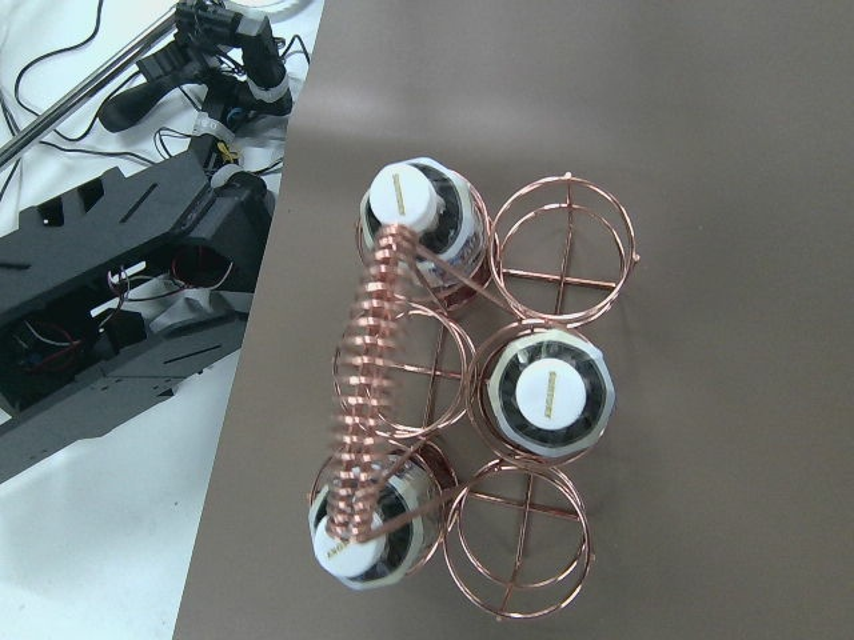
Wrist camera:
- Not the length, the width: how wide is the white cap at <550, 387>?
- 0.029m
- What is the distance between the camera and the white cap at <550, 387>?
- 0.265m
